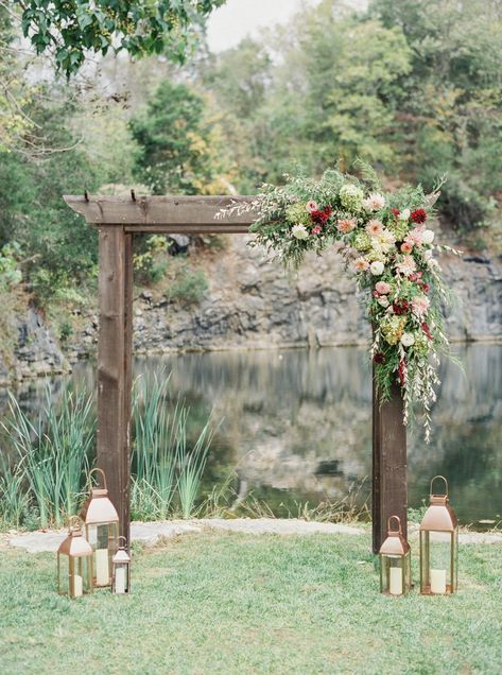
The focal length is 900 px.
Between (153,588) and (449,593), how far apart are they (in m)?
1.55

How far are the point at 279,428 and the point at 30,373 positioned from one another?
7.61 metres

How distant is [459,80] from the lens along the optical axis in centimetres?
3509

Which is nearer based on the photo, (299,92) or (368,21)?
(368,21)

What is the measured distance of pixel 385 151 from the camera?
33438 millimetres

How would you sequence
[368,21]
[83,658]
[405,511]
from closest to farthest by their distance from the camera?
[83,658], [405,511], [368,21]

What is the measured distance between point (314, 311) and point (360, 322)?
7.11 feet

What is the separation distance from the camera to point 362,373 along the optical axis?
2352 centimetres

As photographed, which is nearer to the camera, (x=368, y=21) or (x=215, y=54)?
(x=368, y=21)

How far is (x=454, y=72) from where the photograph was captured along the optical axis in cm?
3528

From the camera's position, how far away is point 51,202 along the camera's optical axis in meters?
20.4

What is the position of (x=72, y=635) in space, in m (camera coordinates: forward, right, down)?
(4.00, -0.79, 1.32)

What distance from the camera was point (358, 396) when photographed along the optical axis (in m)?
18.9

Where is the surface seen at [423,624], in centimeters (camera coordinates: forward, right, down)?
(412, 79, 131)

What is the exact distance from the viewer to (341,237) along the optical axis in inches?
204

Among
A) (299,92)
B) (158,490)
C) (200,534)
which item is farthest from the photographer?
(299,92)

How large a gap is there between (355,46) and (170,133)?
888 cm

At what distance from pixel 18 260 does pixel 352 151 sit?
17.5 meters

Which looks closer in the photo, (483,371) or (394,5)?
(483,371)

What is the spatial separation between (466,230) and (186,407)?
71.1 ft

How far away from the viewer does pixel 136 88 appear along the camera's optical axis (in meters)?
39.3

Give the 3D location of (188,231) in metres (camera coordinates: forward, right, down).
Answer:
(5.63, -0.39, -0.66)

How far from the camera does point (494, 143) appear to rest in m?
33.9
